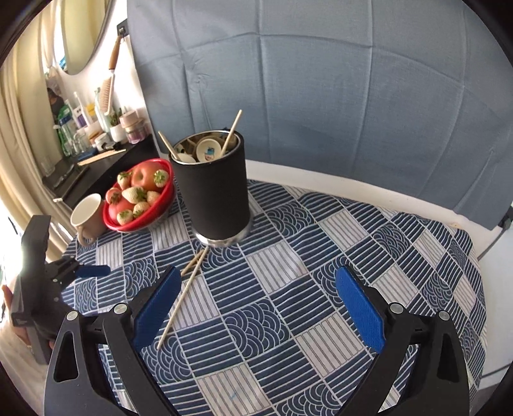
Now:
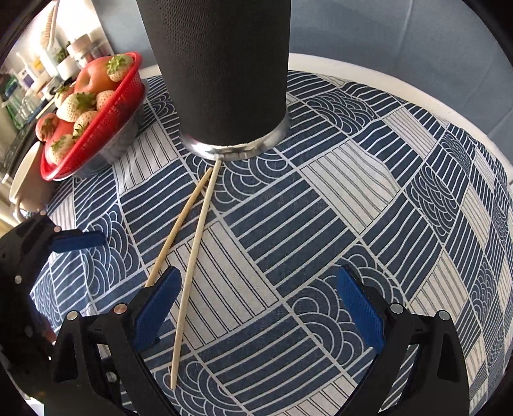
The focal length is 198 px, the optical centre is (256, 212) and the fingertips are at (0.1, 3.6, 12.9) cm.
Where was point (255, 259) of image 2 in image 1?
[213, 295]
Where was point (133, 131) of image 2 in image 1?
[165, 215]
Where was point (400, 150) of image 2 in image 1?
[320, 247]
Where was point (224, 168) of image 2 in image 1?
[209, 251]
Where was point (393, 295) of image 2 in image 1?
[281, 328]
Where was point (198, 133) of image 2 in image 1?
[199, 229]
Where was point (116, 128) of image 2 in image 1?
[157, 216]
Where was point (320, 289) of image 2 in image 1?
[240, 315]
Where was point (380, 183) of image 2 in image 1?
[292, 268]
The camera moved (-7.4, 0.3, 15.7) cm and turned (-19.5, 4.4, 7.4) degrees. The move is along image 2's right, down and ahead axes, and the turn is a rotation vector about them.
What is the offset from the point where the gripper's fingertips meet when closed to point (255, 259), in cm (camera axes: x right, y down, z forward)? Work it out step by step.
Same point in image 1: (213, 295)
Lens distortion: too large to triangulate
Depth ≈ 13.3 cm
Right of the camera = (x - centre x) × depth / focal length = (255 - 256) × 13.3 / 198 = -0.1 cm
Down from the camera = (y - centre y) × depth / focal length = (259 - 212) × 13.3 / 198 = 3.2 cm
Offset = (right, down, depth) - fingertips = (-0.1, 3.2, 13.3) - (0.1, 3.6, 12.9) = (-0.2, -0.4, 0.4) cm
Between the fingers? yes
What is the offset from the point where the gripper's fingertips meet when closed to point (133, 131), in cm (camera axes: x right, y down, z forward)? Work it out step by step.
Same point in image 1: (165, 215)
Lens distortion: too large to triangulate
Depth ≈ 17.4 cm
Right of the camera ≈ -13.5 cm
Down from the camera ≈ -9.0 cm
Offset = (right, down, depth) - fingertips = (-13.5, -9.0, 17.4) - (0.1, 3.6, 12.9) = (-13.6, -12.6, 4.5) cm
Between the fingers? no
